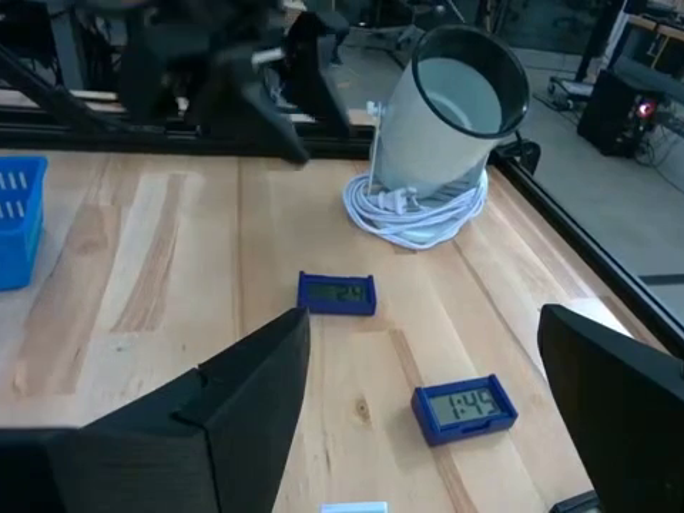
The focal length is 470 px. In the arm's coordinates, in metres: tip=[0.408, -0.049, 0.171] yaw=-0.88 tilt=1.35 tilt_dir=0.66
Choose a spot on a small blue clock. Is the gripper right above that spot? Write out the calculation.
Small blue clock: pixel (462, 411)
Where the gripper would land: below the image
Offset right in the image ≈ 0.056 m
Offset up in the image ≈ 0.115 m
Image right, in the arm's axes = (cos(yaw), sin(yaw)) = (cos(-0.88), sin(-0.88)) = (0.637, -0.771)
Image up, in the arm's axes = (-sin(yaw), cos(yaw)) = (0.771, 0.637)
Move = offset right × image right + offset up × image up = 0.056 × (0.637, -0.771) + 0.115 × (0.771, 0.637) = (0.124, 0.030) m
New position = tip + move = (0.408, -0.049) + (0.124, 0.030) = (0.532, -0.019) m
Length of the move = √(0.124² + 0.030²) = 0.128 m
Lined up (within 0.02 m)? 0.128 ≥ 0.02, so no
